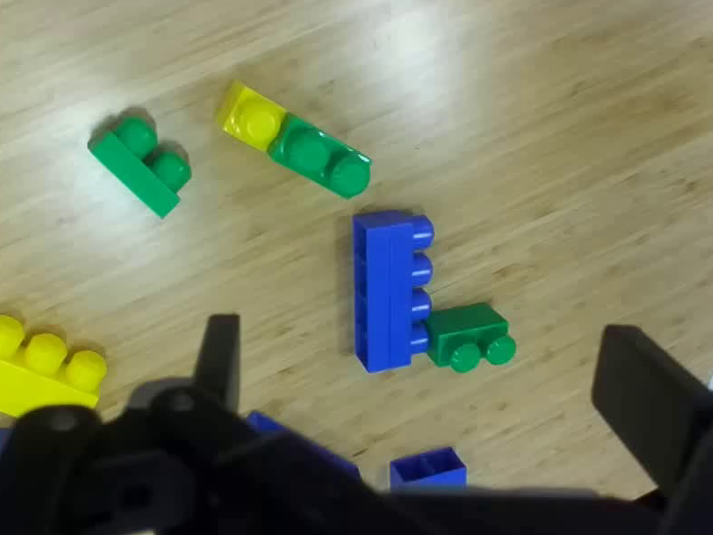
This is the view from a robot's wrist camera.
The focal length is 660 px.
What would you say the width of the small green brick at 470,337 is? 6.8 centimetres, roughly.
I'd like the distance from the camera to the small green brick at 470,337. Close to 54.2 centimetres.
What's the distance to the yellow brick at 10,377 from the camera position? Depth: 46.1 centimetres.
